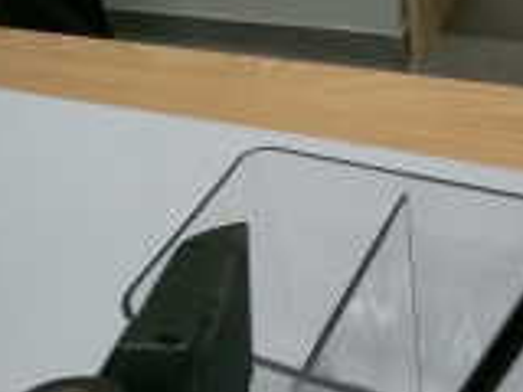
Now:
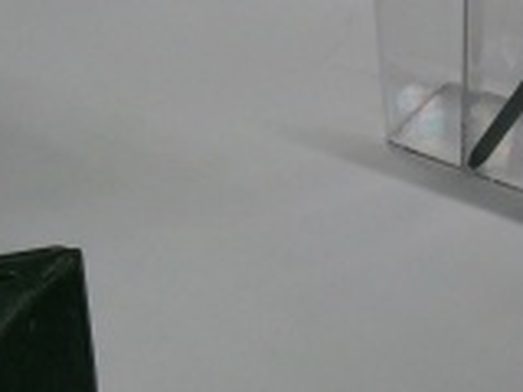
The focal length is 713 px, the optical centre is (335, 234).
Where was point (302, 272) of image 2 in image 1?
out of view
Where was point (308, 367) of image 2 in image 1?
out of view
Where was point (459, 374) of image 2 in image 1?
out of view
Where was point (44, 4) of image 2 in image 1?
out of view
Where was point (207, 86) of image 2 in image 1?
out of view
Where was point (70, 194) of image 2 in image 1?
out of view
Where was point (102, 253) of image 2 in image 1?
out of view
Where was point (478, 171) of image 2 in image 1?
out of view
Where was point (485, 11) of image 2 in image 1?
out of view
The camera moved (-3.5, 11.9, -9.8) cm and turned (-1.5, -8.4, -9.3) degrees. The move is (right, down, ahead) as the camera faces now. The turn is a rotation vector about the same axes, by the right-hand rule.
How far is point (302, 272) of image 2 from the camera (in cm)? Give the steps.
In image 1: out of view, so can't triangulate
Depth by eye ≈ 27.2 cm
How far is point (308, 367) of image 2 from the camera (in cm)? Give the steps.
In image 1: out of view, so can't triangulate
Depth by eye ≈ 24.0 cm
